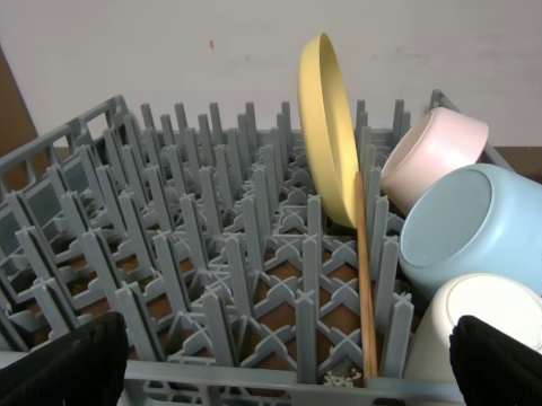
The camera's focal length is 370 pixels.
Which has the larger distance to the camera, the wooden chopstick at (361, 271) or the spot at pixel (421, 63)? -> The spot at pixel (421, 63).
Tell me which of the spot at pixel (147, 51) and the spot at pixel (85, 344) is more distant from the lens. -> The spot at pixel (147, 51).
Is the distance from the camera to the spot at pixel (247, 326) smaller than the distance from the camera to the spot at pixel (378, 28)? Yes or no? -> Yes.
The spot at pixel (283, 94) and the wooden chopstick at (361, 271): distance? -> 37.2 cm.
